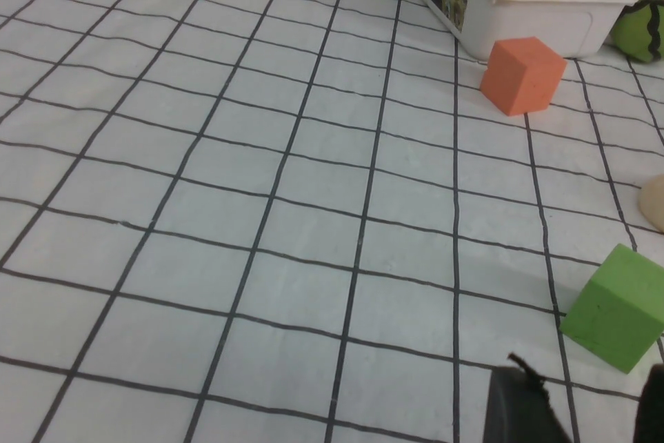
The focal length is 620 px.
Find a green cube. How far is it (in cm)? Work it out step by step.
Pixel: (628, 301)
Edge pixels: (595, 353), (654, 263)
Span in pixels = √((654 - 595)² + (353 - 263)²) = 108 px
Real span ≈ 4.8 cm
Depth = focal length · real span / span in pixels = 620 · 4.8 / 108 = 27.6 cm
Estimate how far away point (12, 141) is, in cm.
32.2
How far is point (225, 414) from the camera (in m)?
0.23
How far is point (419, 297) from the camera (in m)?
0.29
